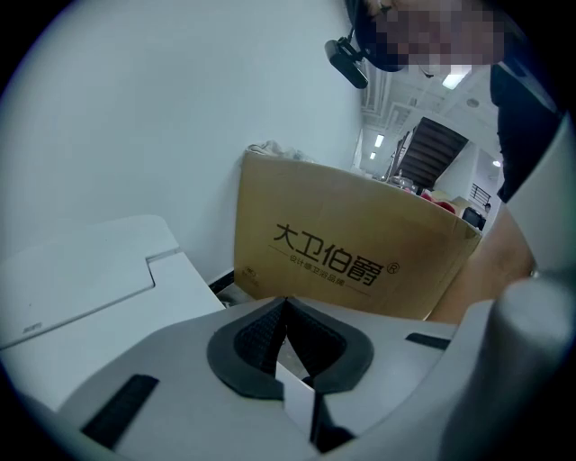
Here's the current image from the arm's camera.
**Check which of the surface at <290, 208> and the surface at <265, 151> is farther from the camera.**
The surface at <265, 151>.

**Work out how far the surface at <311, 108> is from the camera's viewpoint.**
678 mm.

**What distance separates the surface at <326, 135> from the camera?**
1012 mm.

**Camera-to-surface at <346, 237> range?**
327 mm.

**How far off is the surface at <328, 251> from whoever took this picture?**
360 mm.

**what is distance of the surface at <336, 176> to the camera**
308 mm.

